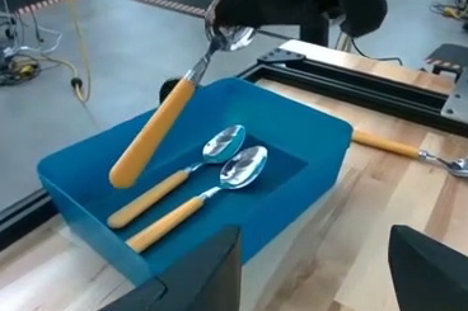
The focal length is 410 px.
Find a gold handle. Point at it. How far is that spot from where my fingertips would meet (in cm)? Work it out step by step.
Where the fingertips would meet: at (317, 241), depth ≈ 11.0 cm
Gold handle: at (130, 165), depth ≈ 29.7 cm
Ahead = object depth - fingertip depth = 29.7 - 11.0 = 18.7 cm
Right of the fingertips ≈ -11.8 cm
Down from the fingertips ≈ -2.2 cm
Total distance = √(ahead² + right² + down²) = √(18.7² + (-11.8)² + (-2.2)²) = 22.2 cm
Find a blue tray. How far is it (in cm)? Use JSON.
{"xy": [305, 136], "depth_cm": 46.8}
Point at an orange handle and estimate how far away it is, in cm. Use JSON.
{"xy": [141, 203], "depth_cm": 40.5}
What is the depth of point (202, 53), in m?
2.871
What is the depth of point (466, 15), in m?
3.751
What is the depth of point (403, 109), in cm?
57.2
